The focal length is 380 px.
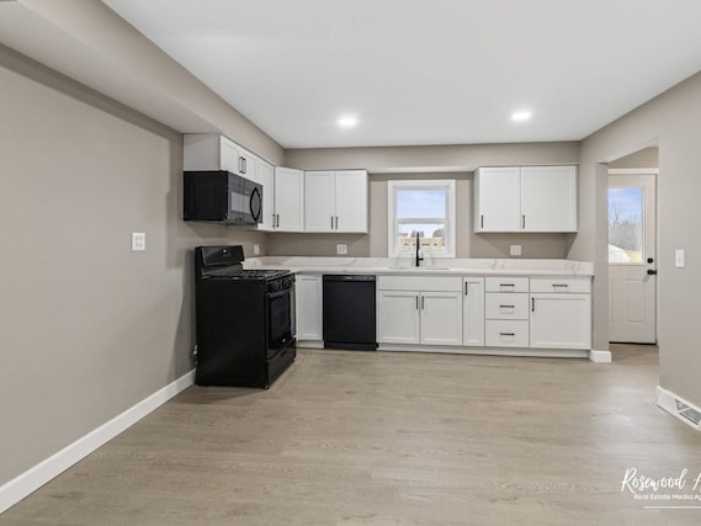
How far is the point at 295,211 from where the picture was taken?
4.61 metres

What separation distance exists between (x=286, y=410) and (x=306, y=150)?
317cm

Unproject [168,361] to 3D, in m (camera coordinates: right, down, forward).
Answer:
(-1.42, 0.77, 2.99)

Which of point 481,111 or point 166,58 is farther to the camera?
point 481,111

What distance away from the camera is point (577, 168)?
13.8 feet

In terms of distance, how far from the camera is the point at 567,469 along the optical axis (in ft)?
6.37

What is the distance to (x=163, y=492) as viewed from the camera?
1.85 meters

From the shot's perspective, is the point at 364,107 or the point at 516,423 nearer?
the point at 516,423

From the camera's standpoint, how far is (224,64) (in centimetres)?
256

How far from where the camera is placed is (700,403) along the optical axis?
2.41 metres

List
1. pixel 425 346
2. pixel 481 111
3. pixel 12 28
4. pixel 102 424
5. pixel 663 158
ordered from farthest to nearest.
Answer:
pixel 425 346 > pixel 481 111 > pixel 663 158 > pixel 102 424 > pixel 12 28

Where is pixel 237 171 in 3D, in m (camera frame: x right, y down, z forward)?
(-1.03, -0.83, 3.48)

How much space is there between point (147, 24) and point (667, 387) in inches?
164

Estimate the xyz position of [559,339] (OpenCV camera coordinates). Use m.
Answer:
(2.25, 0.82, 3.95)

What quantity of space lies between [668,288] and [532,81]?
6.01 ft

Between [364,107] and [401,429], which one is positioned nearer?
[401,429]

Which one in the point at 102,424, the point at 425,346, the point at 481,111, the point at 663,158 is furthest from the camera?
the point at 425,346

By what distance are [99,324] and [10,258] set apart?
2.16ft

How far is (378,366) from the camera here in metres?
3.75

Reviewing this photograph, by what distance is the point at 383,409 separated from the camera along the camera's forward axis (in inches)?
108

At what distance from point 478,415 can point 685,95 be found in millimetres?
2672

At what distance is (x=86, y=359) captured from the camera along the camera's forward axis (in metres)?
2.23

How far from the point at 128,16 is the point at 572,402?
3794 mm
